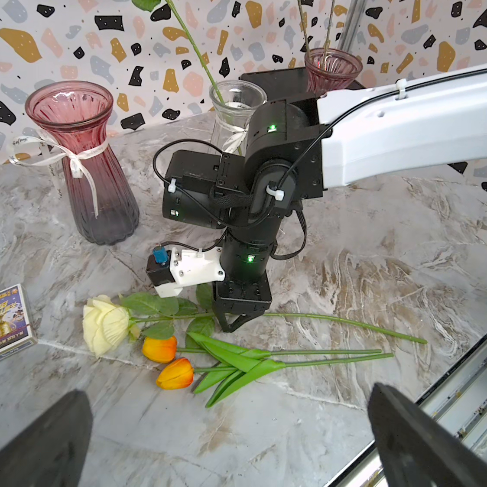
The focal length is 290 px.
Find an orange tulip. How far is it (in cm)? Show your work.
Pixel: (176, 377)
Edge pixels: (158, 385), (192, 368)
Span in the image = √((192 - 158)² + (385 - 368)²) = 38 px
Actual span ≈ 4.5 cm
Depth = focal length × actual span / span in the image = 290 × 4.5 / 38 = 34.3 cm
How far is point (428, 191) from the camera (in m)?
0.64
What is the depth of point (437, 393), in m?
0.39
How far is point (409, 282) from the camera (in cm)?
49.5
